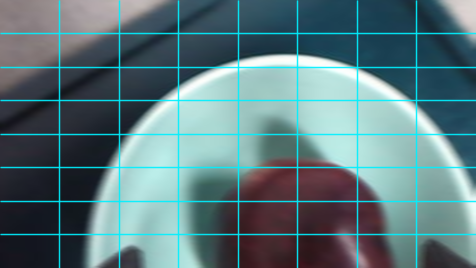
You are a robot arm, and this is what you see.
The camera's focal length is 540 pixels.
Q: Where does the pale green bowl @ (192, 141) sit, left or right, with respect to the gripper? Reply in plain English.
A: My answer: left.
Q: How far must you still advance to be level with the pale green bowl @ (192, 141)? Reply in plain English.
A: 8.3 centimetres from the fingertips.
